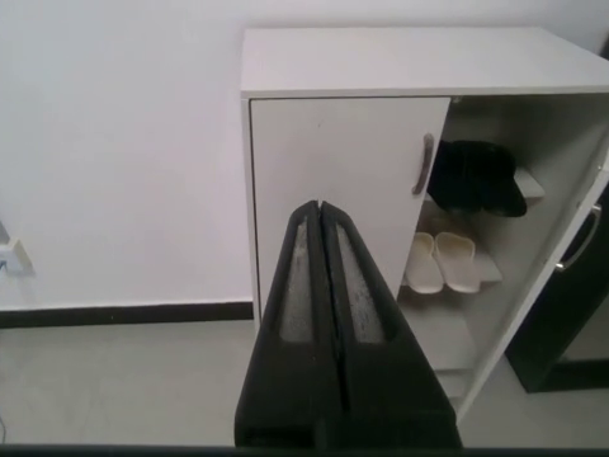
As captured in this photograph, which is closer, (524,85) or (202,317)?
(524,85)

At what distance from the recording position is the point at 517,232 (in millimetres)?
912

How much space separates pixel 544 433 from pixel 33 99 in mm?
1459

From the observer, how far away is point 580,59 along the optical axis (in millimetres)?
685

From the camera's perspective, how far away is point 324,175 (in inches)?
24.93

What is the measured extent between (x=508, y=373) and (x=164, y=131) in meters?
1.143

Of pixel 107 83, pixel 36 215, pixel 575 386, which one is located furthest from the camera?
pixel 575 386

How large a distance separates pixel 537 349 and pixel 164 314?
105.5 centimetres

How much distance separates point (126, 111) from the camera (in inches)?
33.92

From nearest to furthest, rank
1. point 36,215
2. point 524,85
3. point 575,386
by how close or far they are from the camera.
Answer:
point 524,85, point 36,215, point 575,386

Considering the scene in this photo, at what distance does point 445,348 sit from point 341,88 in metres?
0.810

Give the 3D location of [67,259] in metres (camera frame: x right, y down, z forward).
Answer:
(-0.642, 0.084, 1.100)

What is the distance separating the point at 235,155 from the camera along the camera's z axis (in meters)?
0.954

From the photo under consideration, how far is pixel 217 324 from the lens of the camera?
1.284 m

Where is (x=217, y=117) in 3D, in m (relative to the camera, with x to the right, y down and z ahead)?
(-0.187, -0.237, 0.890)

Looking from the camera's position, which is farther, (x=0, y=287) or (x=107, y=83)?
(x=0, y=287)

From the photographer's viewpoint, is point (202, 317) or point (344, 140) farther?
point (202, 317)

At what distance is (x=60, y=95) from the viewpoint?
82.5 centimetres

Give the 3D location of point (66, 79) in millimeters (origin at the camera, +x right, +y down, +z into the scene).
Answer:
(-471, -295, 807)

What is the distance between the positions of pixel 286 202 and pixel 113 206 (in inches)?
22.26

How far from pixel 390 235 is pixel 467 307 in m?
0.548

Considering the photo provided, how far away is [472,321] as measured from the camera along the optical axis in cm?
111.6

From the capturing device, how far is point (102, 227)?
1.046 m
